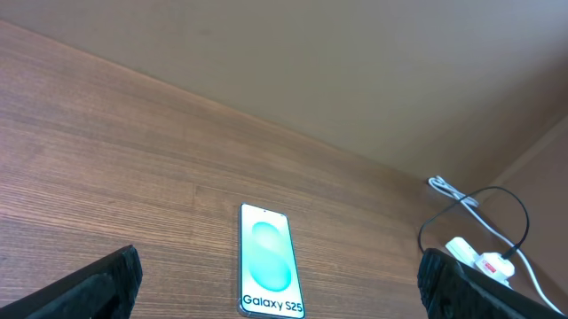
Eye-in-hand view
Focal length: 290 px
Please identify which of the point at 204,170 and the point at 194,249 is nearest the camera.
Answer: Should be the point at 194,249.
Between the point at 22,296 and the point at 161,188, what's closest to the camera?
Answer: I'd say the point at 22,296.
What's the distance from my viewpoint to the point at 151,251? No need to be exact.
Answer: Its depth is about 27 centimetres.
What's the range from the camera to the point at 124,182? No need to be exact.
Answer: It's roughly 32 centimetres from the lens.
How far away does the point at 538,19 sit from the point where this was shot? No need to be exact.
Answer: Maybe 64 centimetres.
